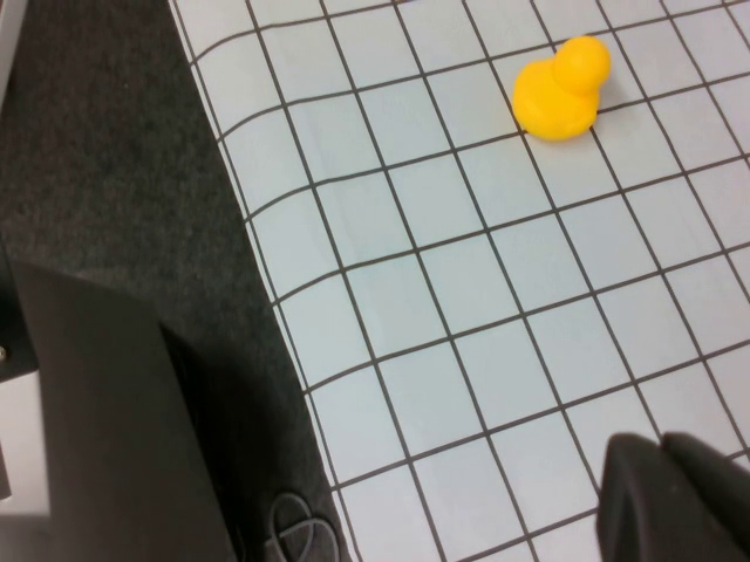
depth of the yellow duck
1) 37.6 centimeters 2) 18.0 centimeters
1
For a 8 centimeters opening, is the yellow duck narrow enough?
1) Yes 2) No
1
